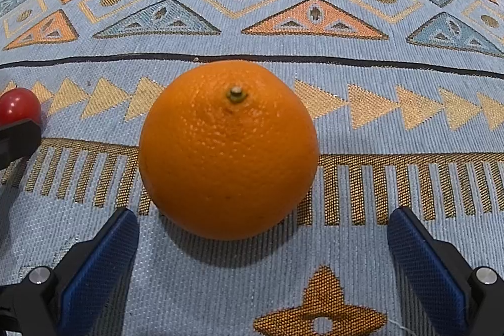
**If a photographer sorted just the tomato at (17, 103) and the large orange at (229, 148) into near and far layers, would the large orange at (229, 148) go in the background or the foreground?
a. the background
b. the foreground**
b. the foreground

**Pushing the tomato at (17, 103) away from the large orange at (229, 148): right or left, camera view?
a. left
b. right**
a. left

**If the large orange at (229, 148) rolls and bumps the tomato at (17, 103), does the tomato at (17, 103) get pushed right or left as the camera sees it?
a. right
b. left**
b. left

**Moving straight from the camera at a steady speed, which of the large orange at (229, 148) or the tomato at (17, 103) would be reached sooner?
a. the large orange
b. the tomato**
a. the large orange

